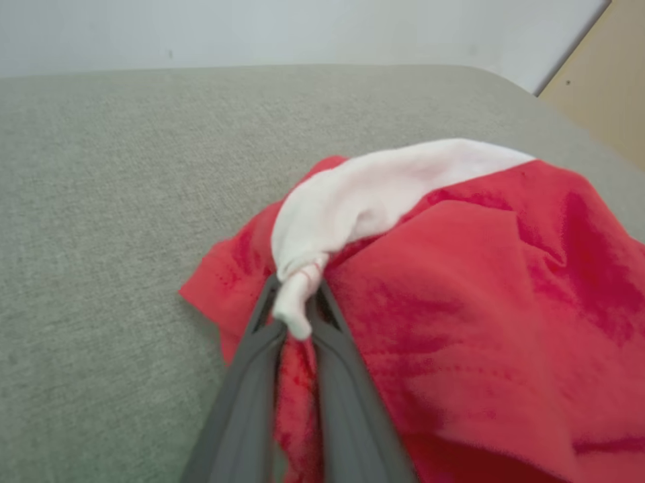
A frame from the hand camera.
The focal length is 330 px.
Operator: Which has the lower depth value, the spot at pixel [11, 426] or the spot at pixel [45, 62]?
Robot: The spot at pixel [11, 426].
Operator: Which has the lower depth value, the spot at pixel [83, 457] or the spot at pixel [114, 300]?
Robot: The spot at pixel [83, 457].
Operator: Which has the lower depth value, the spot at pixel [562, 85] or the spot at pixel [101, 364]?
Robot: The spot at pixel [101, 364].
Operator: Give an estimate of the distance between the spot at pixel [558, 58] and the spot at pixel [11, 426]. Use cm.
Robot: 157.9 centimeters.
Operator: How far does the spot at pixel [558, 58] lie from the point of view of this shot? Use cm.
Robot: 118.8 centimeters.
Operator: Distance, the spot at pixel [83, 457] to the spot at pixel [114, 300]? Use cm.
Robot: 4.8 centimeters.
Operator: What is the direct line distance between the spot at pixel [562, 85] and the spot at pixel [101, 364]? Use cm.
Robot: 154.9 centimeters.
